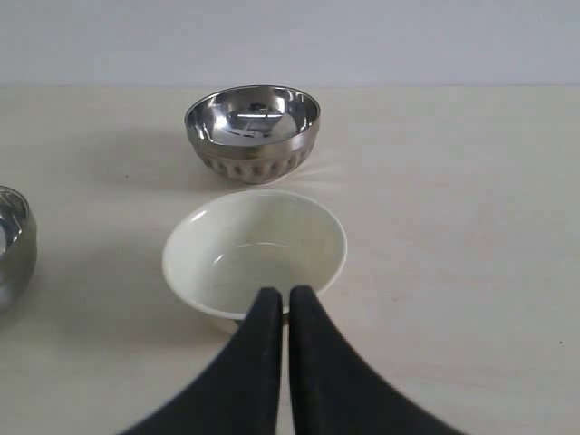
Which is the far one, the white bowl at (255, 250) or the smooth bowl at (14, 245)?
The white bowl.
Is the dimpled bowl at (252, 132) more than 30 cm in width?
No.
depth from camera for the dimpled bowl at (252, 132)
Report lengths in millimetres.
494 mm.
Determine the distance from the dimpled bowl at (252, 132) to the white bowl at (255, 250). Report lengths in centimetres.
16.6 cm.
